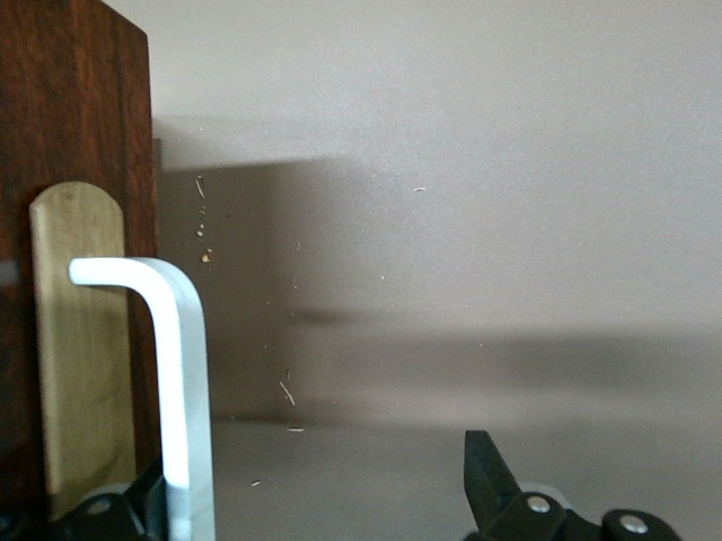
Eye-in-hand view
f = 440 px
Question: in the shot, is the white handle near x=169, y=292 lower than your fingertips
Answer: No

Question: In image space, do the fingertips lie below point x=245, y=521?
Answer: No

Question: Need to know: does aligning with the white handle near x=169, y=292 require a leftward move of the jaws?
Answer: Yes

